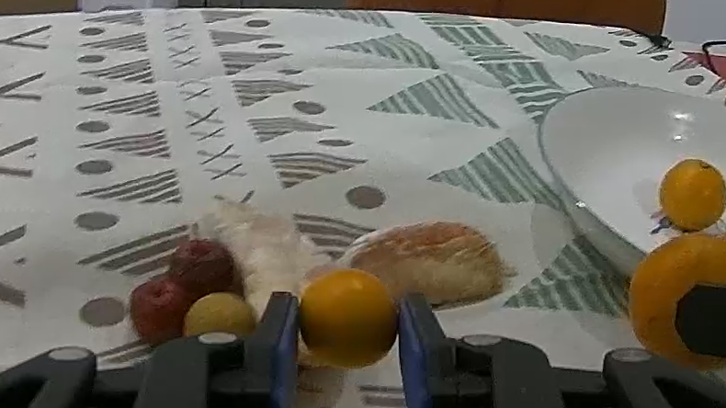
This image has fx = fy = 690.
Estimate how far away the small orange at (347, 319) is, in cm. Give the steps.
Actual size ≈ 2.3 cm
Edges: (347, 268), (347, 369)
Apparent size = 369 - 268 = 101 px
Distance = focal length · actual size / apparent size = 690 · 2.3 / 101 = 15.7 cm
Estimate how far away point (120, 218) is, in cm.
28.4
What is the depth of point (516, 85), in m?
0.457
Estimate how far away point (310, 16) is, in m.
0.540
